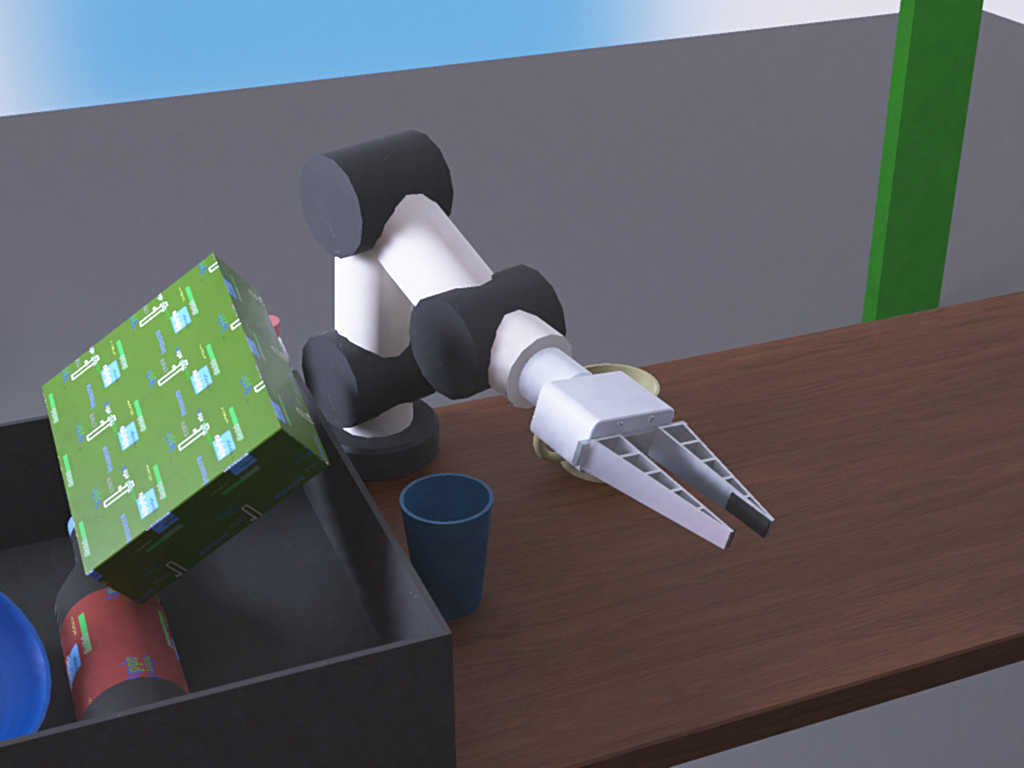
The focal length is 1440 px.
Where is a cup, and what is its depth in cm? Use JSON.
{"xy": [449, 544], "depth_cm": 109.8}
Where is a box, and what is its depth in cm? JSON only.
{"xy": [179, 431], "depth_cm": 102.3}
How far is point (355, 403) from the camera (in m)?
1.280
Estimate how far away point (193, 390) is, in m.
1.037
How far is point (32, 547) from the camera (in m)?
1.229
